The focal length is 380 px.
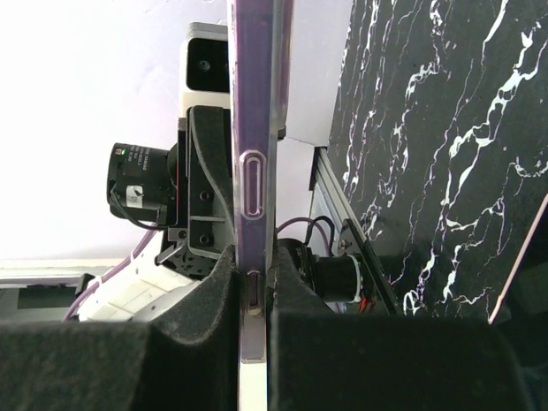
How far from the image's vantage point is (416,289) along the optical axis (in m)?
0.38

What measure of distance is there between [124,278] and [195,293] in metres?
0.39

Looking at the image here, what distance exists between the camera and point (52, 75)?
2.033 feet

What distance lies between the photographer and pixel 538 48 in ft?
0.77

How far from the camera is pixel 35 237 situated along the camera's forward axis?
0.79 metres

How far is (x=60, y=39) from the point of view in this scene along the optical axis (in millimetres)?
593

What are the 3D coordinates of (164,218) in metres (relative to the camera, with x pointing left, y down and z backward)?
(0.097, 0.012, -0.344)

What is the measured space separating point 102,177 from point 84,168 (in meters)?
0.04

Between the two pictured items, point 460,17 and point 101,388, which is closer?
point 101,388

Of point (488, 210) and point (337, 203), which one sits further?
point (337, 203)

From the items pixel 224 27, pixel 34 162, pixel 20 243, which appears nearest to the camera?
pixel 224 27

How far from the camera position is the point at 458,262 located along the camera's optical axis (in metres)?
0.31

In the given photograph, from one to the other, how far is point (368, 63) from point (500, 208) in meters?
0.31

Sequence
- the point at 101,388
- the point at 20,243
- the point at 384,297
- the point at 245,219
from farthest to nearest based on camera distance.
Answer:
the point at 20,243
the point at 384,297
the point at 245,219
the point at 101,388

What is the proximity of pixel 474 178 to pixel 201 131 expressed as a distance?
21.0cm

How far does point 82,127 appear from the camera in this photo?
0.67m

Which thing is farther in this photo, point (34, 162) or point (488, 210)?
point (34, 162)

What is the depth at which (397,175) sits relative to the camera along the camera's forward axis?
42.5 cm

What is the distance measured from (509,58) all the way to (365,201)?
0.28m

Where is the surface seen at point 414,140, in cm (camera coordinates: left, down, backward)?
(-14.3, -6.6, -38.7)

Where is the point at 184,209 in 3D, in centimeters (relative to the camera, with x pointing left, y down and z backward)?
(6.6, 0.3, -28.2)

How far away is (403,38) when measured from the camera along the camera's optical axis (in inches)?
16.25
